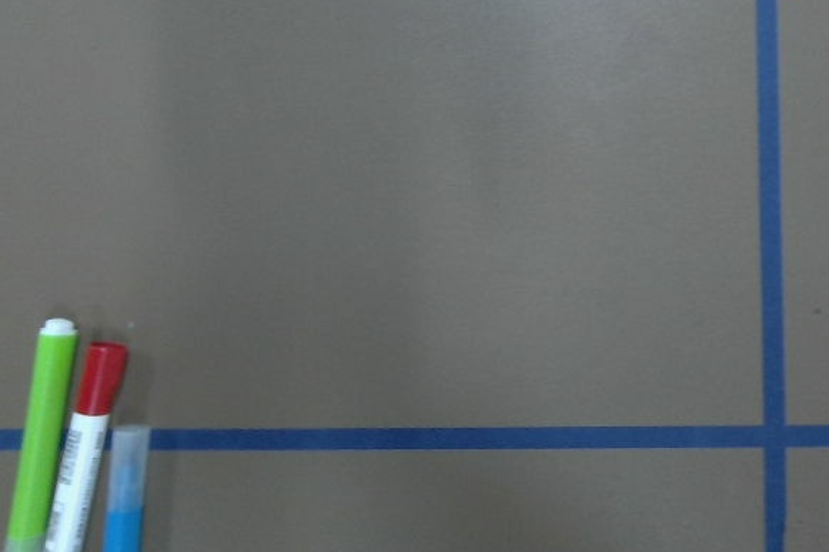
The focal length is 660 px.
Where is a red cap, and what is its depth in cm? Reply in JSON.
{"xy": [106, 360], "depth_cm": 30.0}
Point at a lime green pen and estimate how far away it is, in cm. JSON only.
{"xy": [54, 353], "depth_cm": 30.1}
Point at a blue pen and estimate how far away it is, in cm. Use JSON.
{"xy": [129, 438], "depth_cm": 29.9}
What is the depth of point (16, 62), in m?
0.322
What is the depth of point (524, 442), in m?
0.305
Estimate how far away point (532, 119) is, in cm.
31.4
